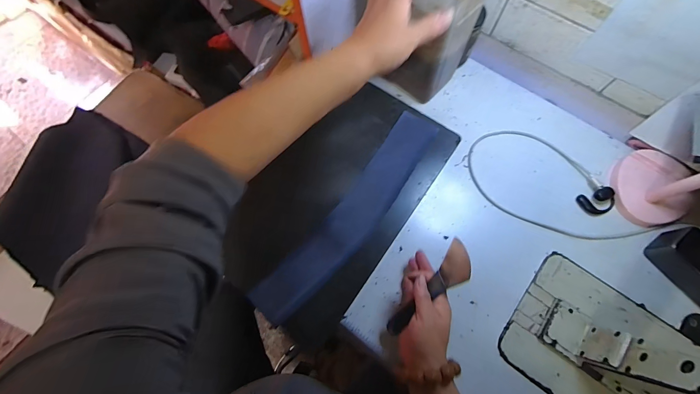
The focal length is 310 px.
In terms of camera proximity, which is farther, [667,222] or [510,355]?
[667,222]

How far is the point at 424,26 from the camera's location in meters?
0.305

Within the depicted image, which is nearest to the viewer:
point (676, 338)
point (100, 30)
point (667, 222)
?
point (676, 338)

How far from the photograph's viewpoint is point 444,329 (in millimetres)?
363

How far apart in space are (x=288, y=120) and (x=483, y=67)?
46.3cm

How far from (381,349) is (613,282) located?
357 mm

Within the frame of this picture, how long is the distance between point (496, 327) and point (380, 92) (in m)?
0.411

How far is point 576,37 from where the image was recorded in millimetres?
460

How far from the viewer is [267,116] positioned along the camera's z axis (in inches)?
10.65

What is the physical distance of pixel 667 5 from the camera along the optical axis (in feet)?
1.228

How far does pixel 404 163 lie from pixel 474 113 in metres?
0.179

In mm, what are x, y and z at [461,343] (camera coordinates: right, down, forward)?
(158, 207, 432)

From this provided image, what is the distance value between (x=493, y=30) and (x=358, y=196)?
0.381m

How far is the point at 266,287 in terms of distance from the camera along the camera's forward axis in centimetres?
42.9

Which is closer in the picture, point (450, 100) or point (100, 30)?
point (450, 100)

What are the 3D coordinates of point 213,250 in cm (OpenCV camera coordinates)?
(-11.3, 4.4, 25.1)

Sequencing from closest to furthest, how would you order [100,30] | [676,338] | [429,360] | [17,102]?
1. [429,360]
2. [676,338]
3. [100,30]
4. [17,102]

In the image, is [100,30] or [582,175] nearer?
[582,175]

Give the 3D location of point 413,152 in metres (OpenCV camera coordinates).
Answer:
(0.101, -0.071, 0.491)

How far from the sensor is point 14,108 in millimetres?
1606

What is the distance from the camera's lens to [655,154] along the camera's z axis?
19.36 inches

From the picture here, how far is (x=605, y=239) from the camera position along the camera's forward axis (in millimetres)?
470

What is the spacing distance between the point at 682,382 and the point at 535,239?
0.217m
